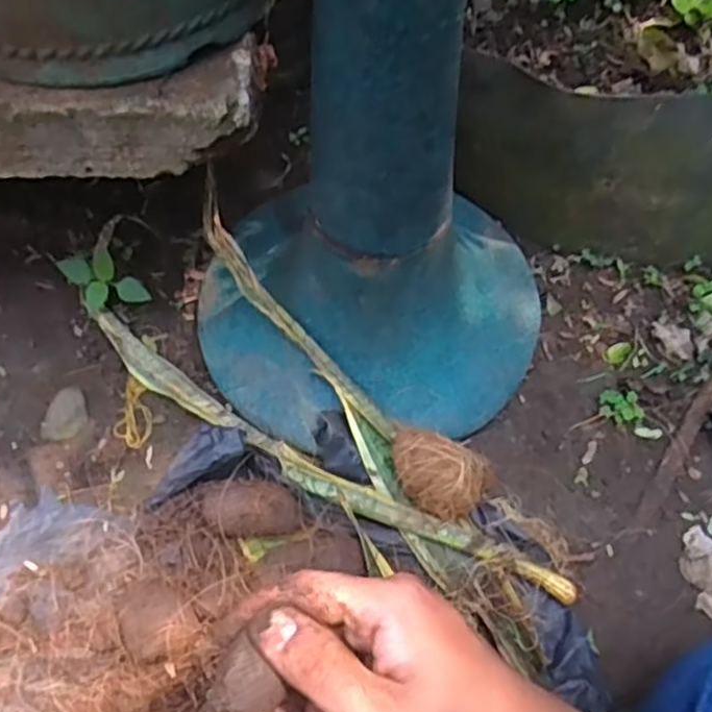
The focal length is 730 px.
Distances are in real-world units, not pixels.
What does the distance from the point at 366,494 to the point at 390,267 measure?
0.577 ft

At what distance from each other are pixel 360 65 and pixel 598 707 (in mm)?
437

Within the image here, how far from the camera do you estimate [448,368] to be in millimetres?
578

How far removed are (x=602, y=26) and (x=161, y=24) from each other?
0.403 m

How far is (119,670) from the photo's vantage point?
492 mm

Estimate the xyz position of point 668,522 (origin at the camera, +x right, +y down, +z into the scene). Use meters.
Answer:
(0.239, 0.127, 0.560)

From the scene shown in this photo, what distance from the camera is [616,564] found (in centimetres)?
54.5

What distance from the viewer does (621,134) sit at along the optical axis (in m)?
0.544

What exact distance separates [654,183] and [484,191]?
0.462 ft

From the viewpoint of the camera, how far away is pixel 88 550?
1.803 feet

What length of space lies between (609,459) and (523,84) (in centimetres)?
29.4

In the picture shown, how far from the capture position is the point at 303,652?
0.282 m

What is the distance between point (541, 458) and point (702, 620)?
0.160m

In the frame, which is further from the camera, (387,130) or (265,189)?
(265,189)

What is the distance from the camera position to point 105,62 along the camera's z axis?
0.358 m

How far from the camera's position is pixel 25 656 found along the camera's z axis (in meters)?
0.509

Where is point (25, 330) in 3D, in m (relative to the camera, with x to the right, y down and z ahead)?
(-0.290, -0.022, 0.640)

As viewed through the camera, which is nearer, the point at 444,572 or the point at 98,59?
the point at 98,59

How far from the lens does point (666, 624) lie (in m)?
0.531

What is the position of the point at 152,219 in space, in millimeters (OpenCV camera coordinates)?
(-191, -128, 686)

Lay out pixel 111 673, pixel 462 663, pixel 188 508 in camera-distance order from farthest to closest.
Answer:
1. pixel 188 508
2. pixel 111 673
3. pixel 462 663

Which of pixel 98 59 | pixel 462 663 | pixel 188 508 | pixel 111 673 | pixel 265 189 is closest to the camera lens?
pixel 462 663

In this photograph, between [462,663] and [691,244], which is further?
[691,244]
